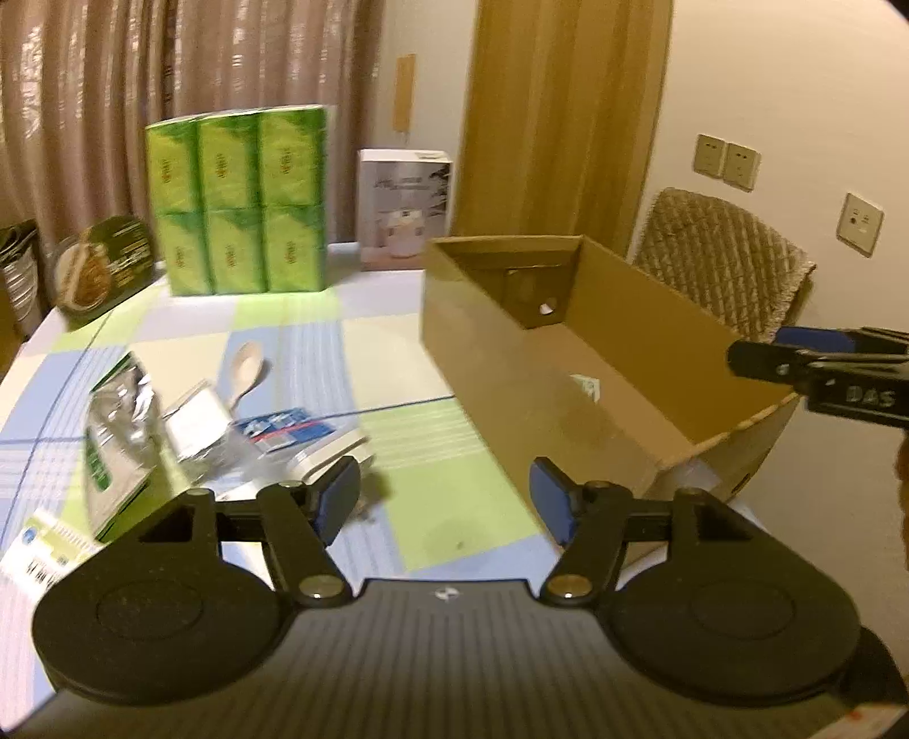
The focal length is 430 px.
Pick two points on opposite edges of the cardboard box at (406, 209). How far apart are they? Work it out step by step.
Physical span ≈ 13.7 cm
Edge pixels: (357, 208), (447, 211)
Span in pixels = sqrt((447 - 357)^2 + (211 - 208)^2) = 90 px
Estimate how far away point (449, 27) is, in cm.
68.1
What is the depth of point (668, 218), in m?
0.812
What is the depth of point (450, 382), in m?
0.433
